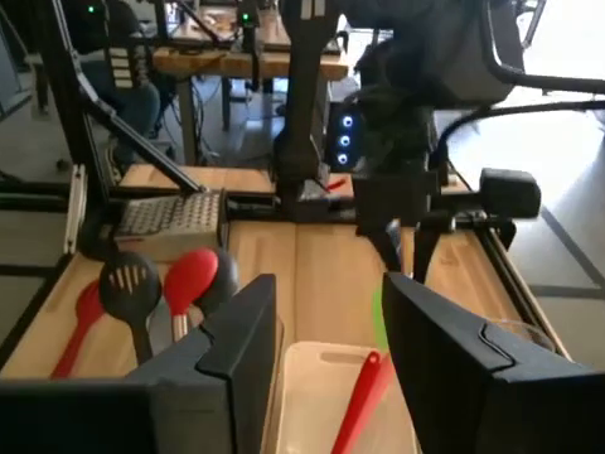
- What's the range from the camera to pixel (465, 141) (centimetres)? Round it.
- about 315 centimeters
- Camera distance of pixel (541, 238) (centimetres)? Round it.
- about 224 centimeters
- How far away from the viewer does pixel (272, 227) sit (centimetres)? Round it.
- about 78 centimeters
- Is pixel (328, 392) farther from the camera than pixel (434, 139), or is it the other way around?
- pixel (328, 392)
